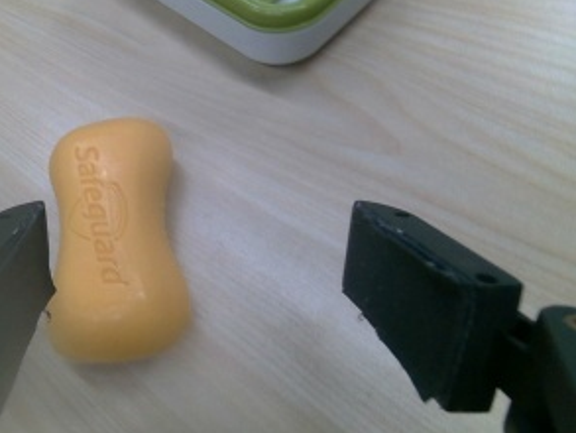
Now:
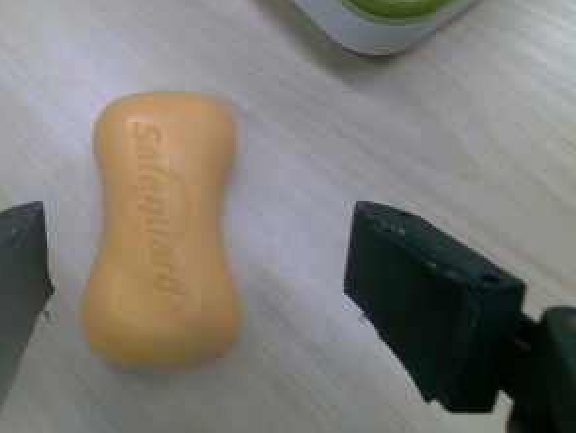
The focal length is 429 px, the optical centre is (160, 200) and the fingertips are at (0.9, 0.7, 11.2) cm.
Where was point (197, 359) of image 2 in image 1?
[150, 344]
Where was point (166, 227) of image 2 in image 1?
[108, 228]
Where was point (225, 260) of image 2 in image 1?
[176, 258]
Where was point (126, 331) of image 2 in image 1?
[81, 325]
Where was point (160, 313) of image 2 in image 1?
[107, 303]
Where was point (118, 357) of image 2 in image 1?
[80, 354]
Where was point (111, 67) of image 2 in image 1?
[67, 116]
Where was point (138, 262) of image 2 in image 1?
[86, 262]
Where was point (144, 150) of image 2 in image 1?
[85, 168]
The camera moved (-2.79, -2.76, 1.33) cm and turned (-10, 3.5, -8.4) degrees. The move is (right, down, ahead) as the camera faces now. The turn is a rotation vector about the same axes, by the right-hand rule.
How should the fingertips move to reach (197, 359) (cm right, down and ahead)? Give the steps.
Same point in image 1: (150, 344)
Lens distortion: small
Without the rotation = (150, 344) rotated by (10, -3.5, 8.4) degrees = (110, 260)
Disparity in y = 260 − 359 = -99 px
Pixels from centre = 260 − 200 = 60 px
Depth = (focal length × move down − pixels from centre × move ahead) ÷ disparity = (429 × (-2.76) − 60 × 1.33) ÷ (-99) = (-1184.04 − 79.8) ÷ (-99) = -1263.84 ÷ (-99) = 12.8 cm
Right of the camera = (x − centre x) × depth ÷ focal length = (197 − 160) × 12.8 ÷ 429 = 1.1 cm
Down from the camera = (y − centre y) × depth ÷ focal length = (359 − 200) × 12.8 ÷ 429 = 4.7 cm
From the fingertips = (right, down, depth) − fingertips = (1.1, 4.7, 12.8) − (0.9, 0.7, 11.2) = (0.2, 4.0, 1.6) cm
Is that point where the fingertips would close? no
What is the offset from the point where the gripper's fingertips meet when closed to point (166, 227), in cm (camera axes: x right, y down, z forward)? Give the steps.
Same point in image 1: (108, 228)
Lens distortion: small
Without the rotation = (108, 228) rotated by (10, -3.5, 8.4) degrees = (83, 143)
Disparity in y = 143 − 227 = -84 px
Pixels from centre = 143 − 200 = -57 px
Depth = (focal length × move down − pixels from centre × move ahead) ÷ disparity = (429 × (-2.76) − (-57) × 1.33) ÷ (-84) = (-1184.04 − (-75.81)) ÷ (-84) = -1108.23 ÷ (-84) = 13.2 cm
Right of the camera = (x − centre x) × depth ÷ focal length = (166 − 160) × 13.2 ÷ 429 = 0.2 cm
Down from the camera = (y − centre y) × depth ÷ focal length = (227 − 200) × 13.2 ÷ 429 = 0.8 cm
From the fingertips = (right, down, depth) − fingertips = (0.2, 0.8, 13.2) − (0.9, 0.7, 11.2) = (-0.7, 0.1, 2.0) cm
Is that point where the fingertips would close? no
